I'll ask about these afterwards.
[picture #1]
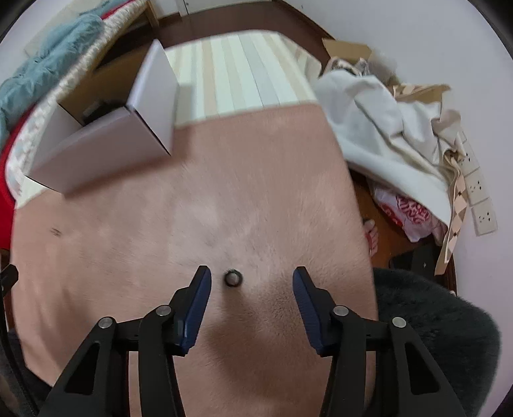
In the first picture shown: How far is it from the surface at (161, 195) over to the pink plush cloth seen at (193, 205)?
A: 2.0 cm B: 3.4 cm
B
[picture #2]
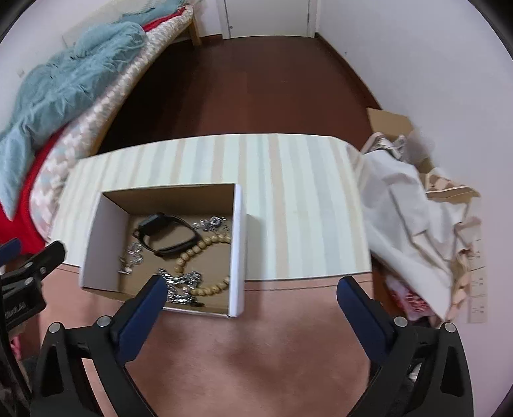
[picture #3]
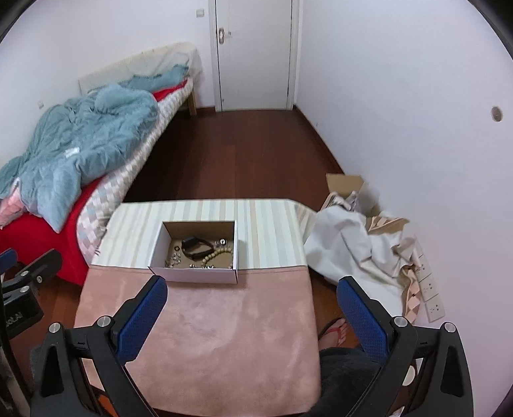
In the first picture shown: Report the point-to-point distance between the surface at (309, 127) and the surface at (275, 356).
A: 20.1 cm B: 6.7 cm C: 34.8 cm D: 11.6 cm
A
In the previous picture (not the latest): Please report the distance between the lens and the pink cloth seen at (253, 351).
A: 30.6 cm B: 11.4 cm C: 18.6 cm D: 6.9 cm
C
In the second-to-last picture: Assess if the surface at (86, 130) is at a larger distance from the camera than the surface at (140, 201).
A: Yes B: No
A
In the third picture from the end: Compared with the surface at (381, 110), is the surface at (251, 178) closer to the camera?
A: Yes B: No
A
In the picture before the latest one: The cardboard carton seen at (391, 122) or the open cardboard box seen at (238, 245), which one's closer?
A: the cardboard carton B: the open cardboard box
B
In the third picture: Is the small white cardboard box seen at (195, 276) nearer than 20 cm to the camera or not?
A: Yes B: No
B
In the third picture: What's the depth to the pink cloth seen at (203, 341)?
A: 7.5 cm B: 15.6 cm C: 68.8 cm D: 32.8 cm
D
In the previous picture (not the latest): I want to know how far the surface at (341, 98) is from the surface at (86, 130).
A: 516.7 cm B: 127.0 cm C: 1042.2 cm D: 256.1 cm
B
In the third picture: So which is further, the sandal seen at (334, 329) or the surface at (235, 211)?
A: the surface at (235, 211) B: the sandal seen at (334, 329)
B
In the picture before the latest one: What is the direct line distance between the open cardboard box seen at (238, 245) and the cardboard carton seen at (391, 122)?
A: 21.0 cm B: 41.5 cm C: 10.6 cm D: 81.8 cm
D
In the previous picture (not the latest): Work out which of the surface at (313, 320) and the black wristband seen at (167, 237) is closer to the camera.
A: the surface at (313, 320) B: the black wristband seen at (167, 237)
A
